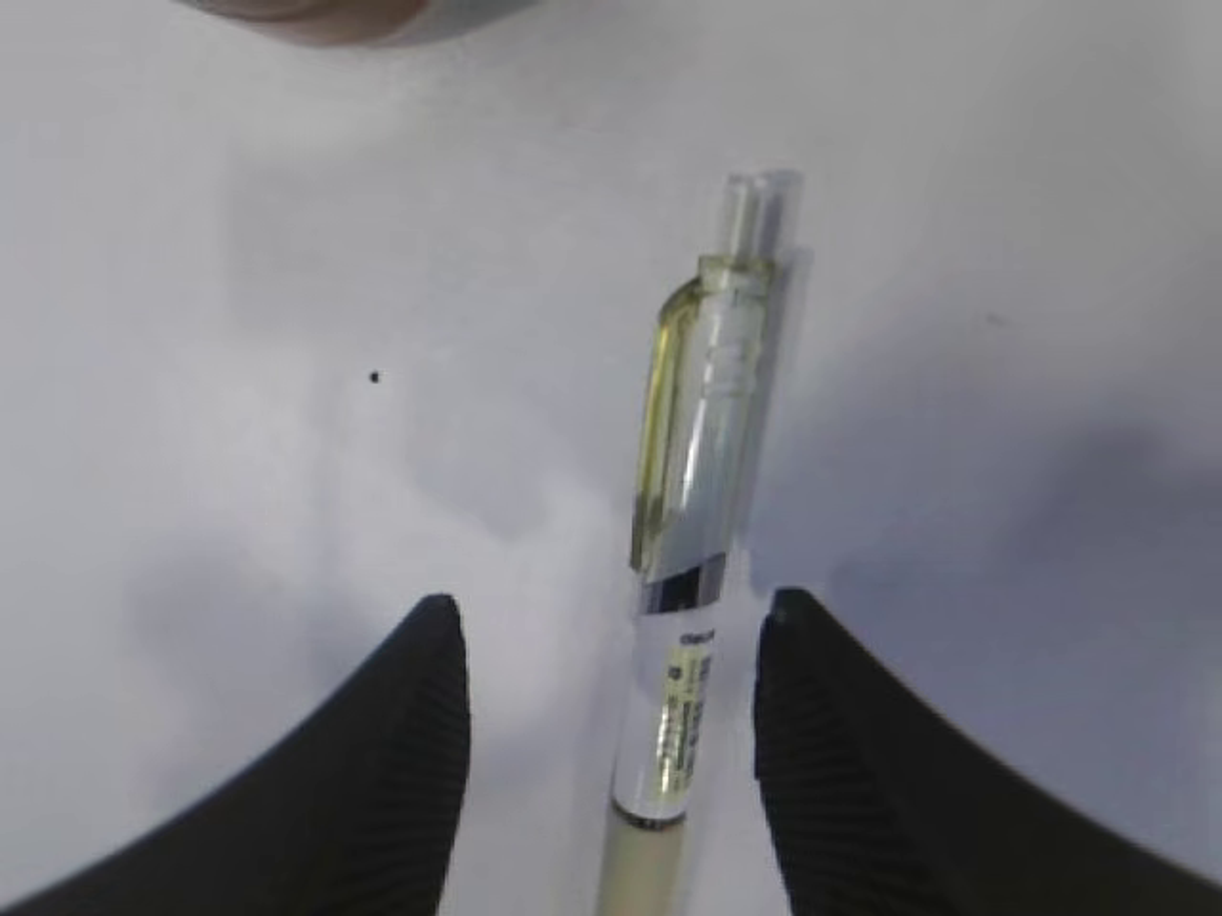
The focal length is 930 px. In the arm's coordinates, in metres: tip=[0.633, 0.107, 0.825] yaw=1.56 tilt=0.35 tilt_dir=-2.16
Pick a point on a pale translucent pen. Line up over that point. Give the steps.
Pale translucent pen: at (701, 399)
Spot straight below the gripper: (639, 563)
Gap right in the image ≈ 0.008 m
Gap up in the image ≈ 0.024 m
Image right, in the arm's axes = (cos(yaw), sin(yaw)) = (cos(1.56), sin(1.56)) = (0.011, 1.000)
Image up, in the arm's axes = (-sin(yaw), cos(yaw)) = (-1.000, 0.011)
Move = gap right * image right + gap up * image up = 0.008 * (0.011, 1.000) + 0.024 * (-1.000, 0.011) = (-0.024, 0.008) m
New position = tip + move = (0.633, 0.107) + (-0.024, 0.008) = (0.609, 0.115) m
Distance to move = sqrt((-0.024)^2 + 0.008^2) = 0.025 m
Already lined up (within 0.02 m)? 0.025 >= 0.02, so no
